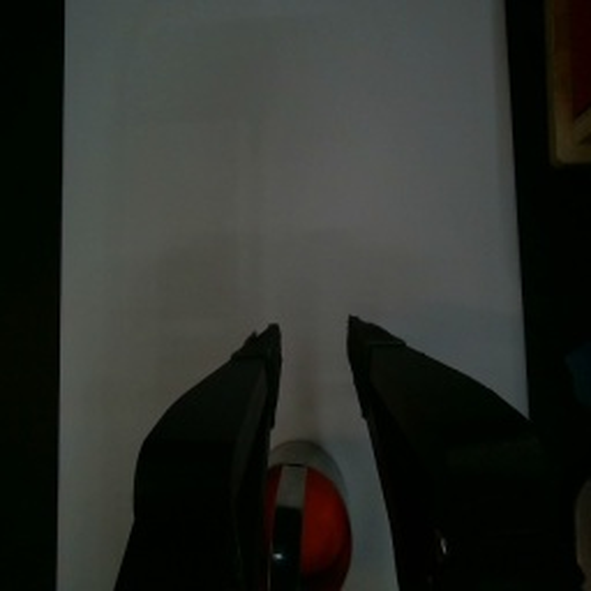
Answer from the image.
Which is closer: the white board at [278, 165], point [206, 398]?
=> Point [206, 398].
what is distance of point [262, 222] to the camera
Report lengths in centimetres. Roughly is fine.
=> About 22 centimetres.
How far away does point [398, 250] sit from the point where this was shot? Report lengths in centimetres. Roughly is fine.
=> About 21 centimetres.
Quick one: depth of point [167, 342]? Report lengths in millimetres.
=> About 218 millimetres.
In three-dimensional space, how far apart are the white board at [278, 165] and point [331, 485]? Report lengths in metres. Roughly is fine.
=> About 0.14 metres.
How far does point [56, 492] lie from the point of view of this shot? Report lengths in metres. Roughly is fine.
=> About 0.22 metres.
